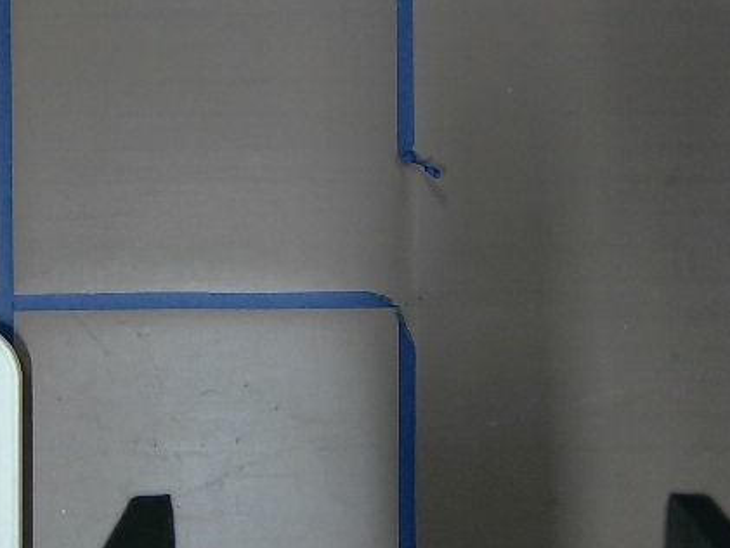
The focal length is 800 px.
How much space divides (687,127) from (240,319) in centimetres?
29.1

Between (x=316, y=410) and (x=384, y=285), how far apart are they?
0.085 metres

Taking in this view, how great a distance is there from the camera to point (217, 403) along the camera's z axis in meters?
0.489

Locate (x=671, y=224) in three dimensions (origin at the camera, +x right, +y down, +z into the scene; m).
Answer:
(0.183, -0.030, 0.480)

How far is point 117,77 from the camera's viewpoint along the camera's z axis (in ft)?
1.562

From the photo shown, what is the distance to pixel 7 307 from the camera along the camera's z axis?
1.595 feet

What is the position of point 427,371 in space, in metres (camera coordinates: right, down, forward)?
(0.037, 0.059, 0.487)

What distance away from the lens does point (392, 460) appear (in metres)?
0.491

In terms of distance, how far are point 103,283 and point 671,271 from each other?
341 mm

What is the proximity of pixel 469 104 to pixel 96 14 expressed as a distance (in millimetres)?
230

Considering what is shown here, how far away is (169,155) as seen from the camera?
47.9 centimetres

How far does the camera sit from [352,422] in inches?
19.28

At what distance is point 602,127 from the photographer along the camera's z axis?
47.6 cm

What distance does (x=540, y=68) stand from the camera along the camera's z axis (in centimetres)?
47.4

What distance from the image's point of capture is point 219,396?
489mm

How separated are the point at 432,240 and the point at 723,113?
0.190m

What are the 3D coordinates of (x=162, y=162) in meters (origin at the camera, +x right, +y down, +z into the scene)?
(-0.122, -0.067, 0.479)

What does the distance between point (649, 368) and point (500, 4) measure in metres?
0.235
